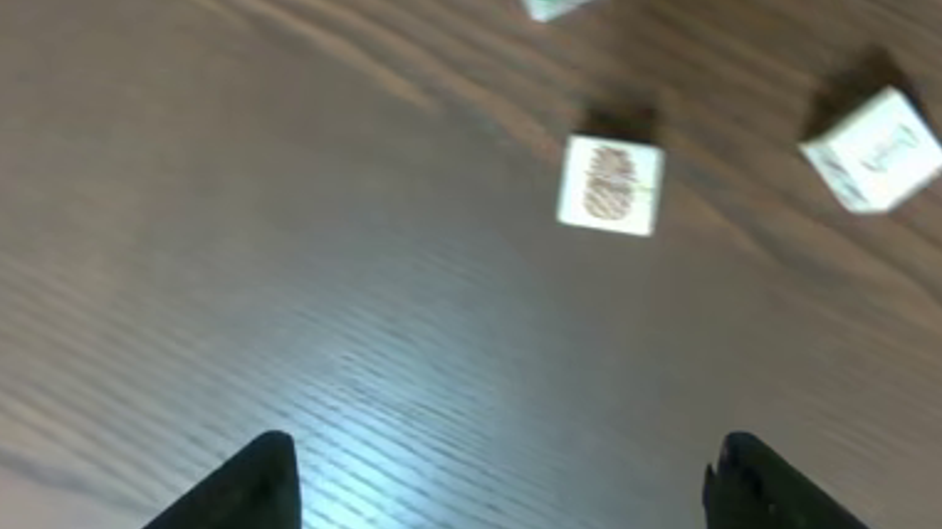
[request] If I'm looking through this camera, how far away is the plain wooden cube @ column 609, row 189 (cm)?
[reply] about 26.8 cm
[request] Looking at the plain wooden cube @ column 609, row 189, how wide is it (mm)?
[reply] about 32 mm
